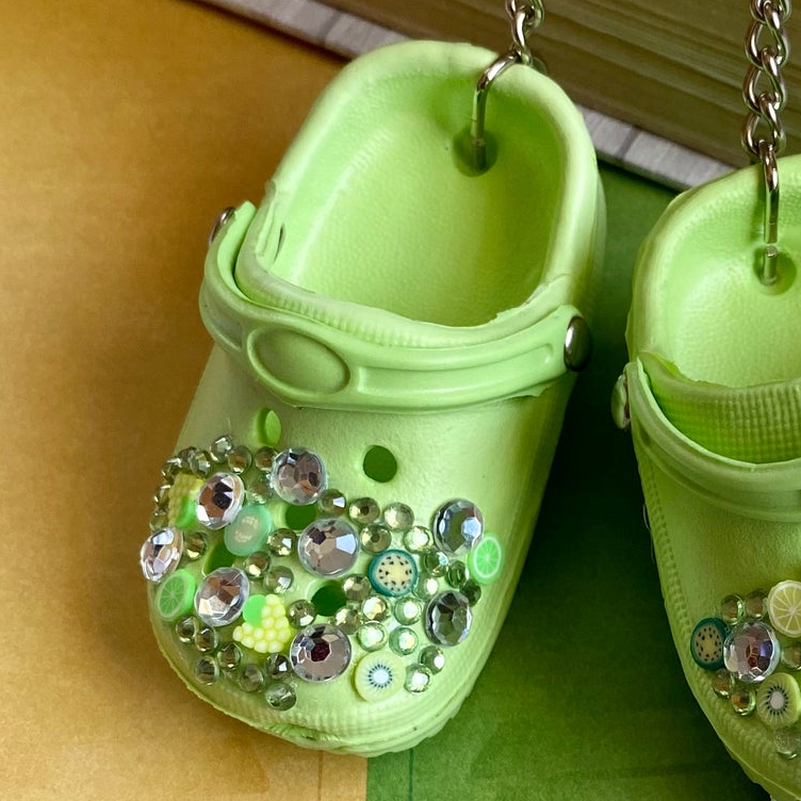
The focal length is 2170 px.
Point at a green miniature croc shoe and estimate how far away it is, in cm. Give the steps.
Location: (380, 401)
Opposite edges: (281, 733), (478, 49)
Apparent size = √((478 − 281)² + (733 − 49)²) = 712 px
Physical size ≈ 6.7 cm
Depth = focal length × physical size / apparent size = 2170 × 6.7 / 712 = 20.4 cm
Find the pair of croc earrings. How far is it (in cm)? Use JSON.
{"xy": [725, 409], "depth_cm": 19.7}
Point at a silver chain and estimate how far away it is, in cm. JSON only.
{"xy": [774, 21], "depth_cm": 21.6}
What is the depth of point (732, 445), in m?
0.20
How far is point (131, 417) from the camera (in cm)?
23.1
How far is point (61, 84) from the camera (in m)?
0.26
